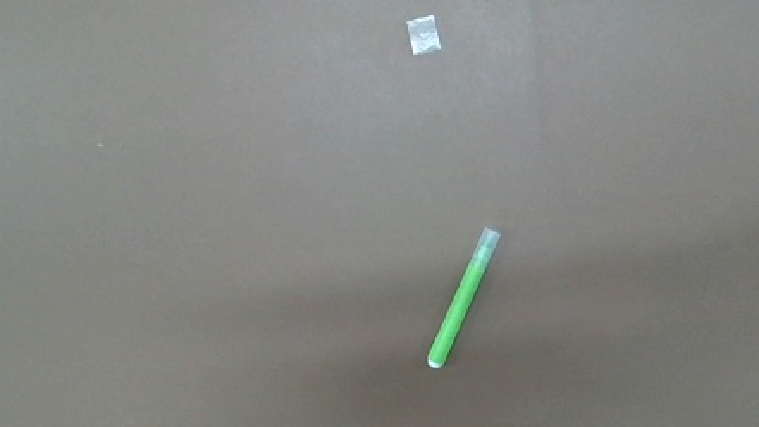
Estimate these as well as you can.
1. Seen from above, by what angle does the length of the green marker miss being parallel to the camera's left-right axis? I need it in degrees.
about 67°
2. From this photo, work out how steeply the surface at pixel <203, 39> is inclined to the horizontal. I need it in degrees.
about 0°
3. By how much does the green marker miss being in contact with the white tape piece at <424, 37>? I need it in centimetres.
about 15 centimeters
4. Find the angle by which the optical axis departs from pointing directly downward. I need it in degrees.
about 10°
